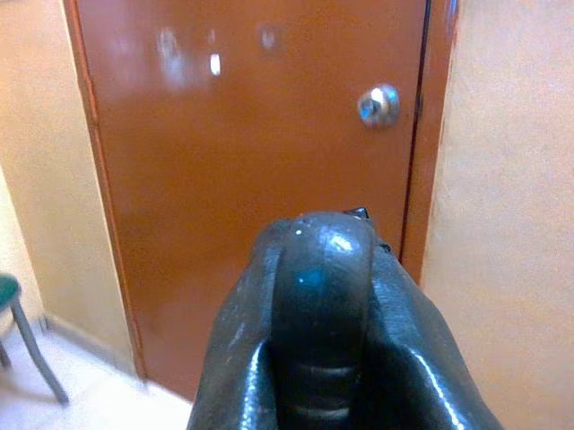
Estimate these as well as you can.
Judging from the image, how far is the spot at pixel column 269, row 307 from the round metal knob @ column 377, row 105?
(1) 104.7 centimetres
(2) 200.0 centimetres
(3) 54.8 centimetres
3
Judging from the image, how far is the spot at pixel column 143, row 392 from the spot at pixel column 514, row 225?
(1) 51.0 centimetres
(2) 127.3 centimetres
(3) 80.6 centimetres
2
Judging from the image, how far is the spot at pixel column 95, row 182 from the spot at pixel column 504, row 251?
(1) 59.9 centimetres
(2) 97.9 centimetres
2
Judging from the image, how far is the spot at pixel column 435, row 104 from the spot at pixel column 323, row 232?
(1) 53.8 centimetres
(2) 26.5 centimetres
1
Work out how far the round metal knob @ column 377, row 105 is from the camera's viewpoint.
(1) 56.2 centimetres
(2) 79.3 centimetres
1
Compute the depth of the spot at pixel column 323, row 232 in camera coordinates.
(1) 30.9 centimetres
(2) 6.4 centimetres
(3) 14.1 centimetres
2
